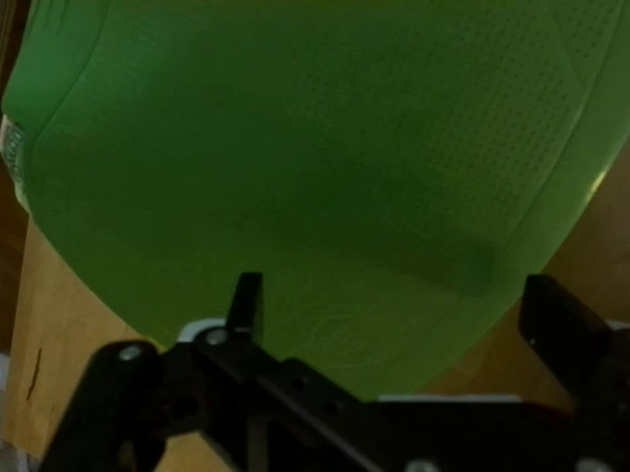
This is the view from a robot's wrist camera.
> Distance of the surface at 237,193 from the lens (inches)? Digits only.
7.0
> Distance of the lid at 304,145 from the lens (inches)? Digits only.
6.6
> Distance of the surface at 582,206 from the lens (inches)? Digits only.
6.4
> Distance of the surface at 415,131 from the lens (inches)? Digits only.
6.4
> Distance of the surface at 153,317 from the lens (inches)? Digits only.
7.9
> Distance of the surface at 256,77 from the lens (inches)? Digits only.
6.5
